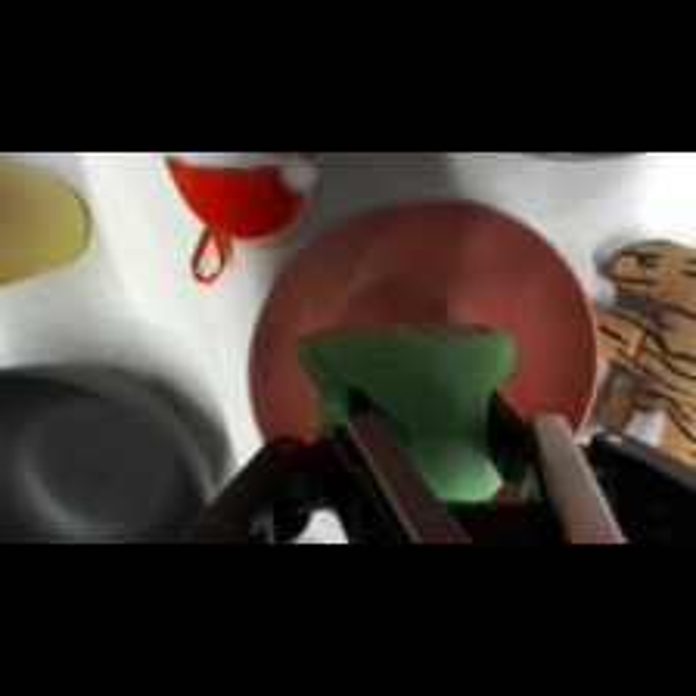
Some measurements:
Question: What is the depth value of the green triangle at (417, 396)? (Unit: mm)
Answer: Close to 123 mm.

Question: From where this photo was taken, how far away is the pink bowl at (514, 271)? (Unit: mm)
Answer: Depth: 199 mm.

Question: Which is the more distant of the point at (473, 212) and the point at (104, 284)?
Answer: The point at (104, 284), I'd say.

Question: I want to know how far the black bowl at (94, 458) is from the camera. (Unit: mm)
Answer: It's 254 mm away.

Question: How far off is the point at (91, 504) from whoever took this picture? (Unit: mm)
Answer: It's about 262 mm away.

